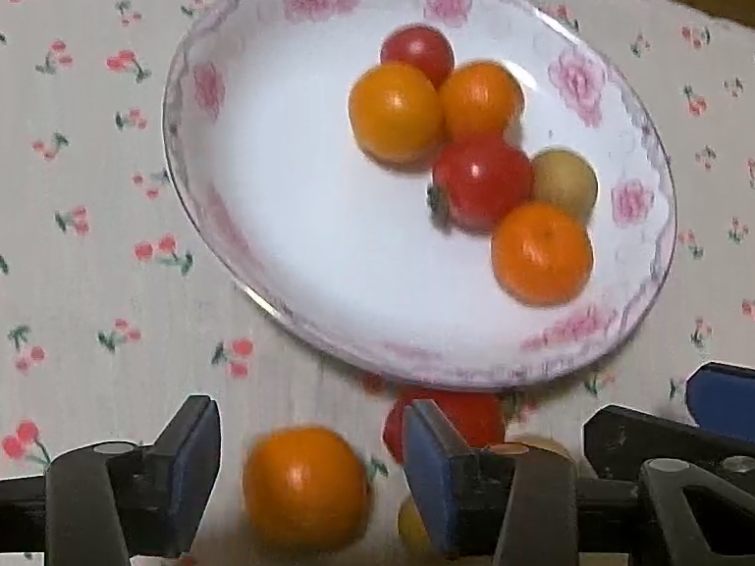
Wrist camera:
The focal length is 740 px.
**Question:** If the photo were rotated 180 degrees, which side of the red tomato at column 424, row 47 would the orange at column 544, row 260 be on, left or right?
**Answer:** Left.

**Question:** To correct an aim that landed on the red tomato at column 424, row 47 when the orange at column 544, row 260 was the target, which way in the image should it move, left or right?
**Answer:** Right.

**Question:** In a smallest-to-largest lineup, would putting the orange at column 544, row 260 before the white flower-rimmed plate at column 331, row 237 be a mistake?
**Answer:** No.

